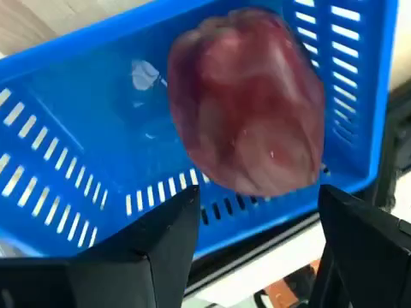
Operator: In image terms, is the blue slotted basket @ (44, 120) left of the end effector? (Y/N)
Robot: Y
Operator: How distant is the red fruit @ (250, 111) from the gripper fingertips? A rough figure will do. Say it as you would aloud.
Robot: four centimetres
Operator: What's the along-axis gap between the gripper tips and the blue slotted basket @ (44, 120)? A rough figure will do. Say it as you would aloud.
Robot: four centimetres
